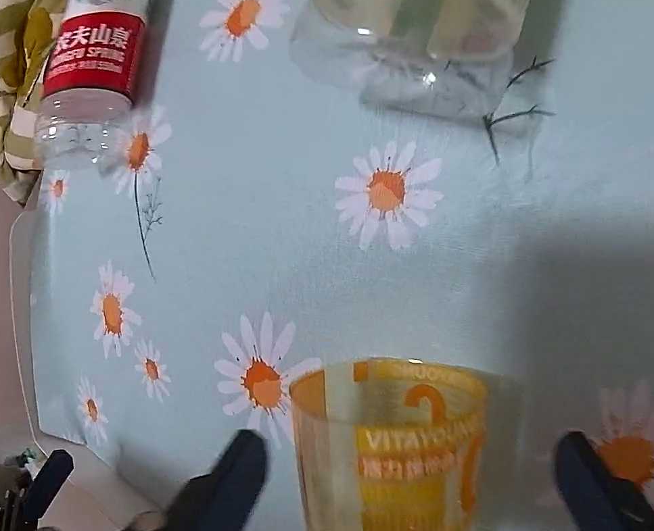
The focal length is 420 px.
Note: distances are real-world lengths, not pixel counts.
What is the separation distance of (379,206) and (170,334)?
137mm

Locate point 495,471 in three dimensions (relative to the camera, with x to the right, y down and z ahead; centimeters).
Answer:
(6.0, 7.6, 13.0)

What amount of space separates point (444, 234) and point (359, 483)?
85 mm

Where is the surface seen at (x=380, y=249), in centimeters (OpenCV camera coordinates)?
(1.9, -0.6, 15.0)

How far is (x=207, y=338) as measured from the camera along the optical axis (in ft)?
0.655

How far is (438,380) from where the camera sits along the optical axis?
13.4cm

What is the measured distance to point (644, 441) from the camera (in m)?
0.102

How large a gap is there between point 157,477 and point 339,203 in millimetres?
218

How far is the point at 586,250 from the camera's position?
0.113m

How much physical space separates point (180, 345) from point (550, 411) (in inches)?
7.10

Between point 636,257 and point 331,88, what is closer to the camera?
point 636,257

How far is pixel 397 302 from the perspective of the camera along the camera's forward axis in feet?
0.484

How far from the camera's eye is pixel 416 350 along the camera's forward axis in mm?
145

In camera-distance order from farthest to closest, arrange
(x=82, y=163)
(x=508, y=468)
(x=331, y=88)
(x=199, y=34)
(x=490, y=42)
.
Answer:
(x=82, y=163)
(x=199, y=34)
(x=331, y=88)
(x=508, y=468)
(x=490, y=42)

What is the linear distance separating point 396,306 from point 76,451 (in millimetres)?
327

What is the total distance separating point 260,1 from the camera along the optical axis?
0.582 ft

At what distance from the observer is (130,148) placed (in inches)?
9.07

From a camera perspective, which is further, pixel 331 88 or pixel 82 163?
pixel 82 163

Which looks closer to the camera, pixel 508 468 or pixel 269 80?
pixel 508 468

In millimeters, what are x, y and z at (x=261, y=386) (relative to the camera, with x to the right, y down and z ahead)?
(-31, 54, 184)

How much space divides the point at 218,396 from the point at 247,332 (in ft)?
0.141

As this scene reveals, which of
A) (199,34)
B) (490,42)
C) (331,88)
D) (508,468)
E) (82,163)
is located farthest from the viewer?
(82,163)

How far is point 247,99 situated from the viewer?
180 millimetres
